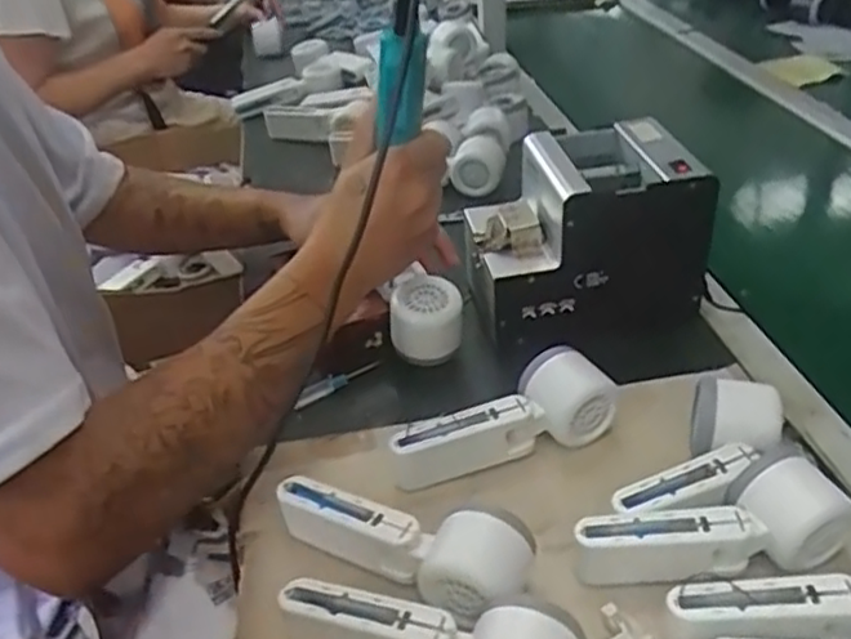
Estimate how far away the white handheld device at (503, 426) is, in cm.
57.4
